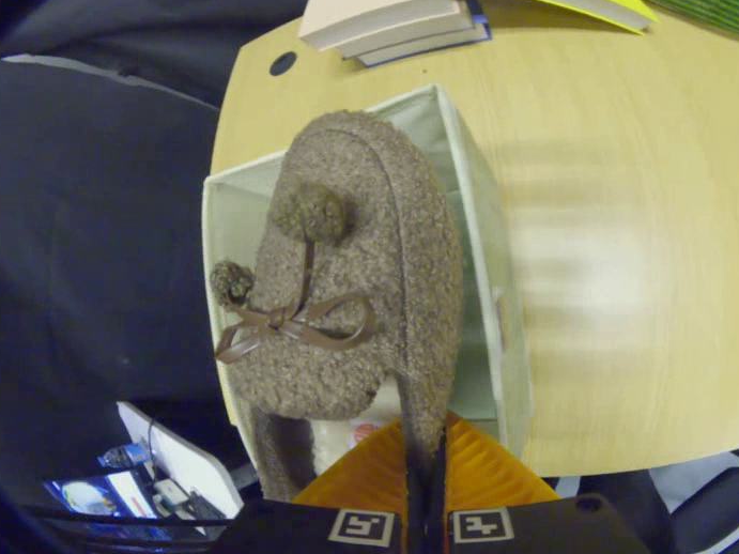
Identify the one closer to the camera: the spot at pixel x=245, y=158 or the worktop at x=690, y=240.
The worktop at x=690, y=240
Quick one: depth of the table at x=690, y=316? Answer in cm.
21.8 cm
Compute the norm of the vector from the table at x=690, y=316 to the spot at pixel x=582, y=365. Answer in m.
0.121 m
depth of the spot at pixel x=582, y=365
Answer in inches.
10.8 in
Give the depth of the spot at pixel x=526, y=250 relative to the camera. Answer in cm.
30.2 cm
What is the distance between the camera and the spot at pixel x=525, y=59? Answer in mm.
291 mm
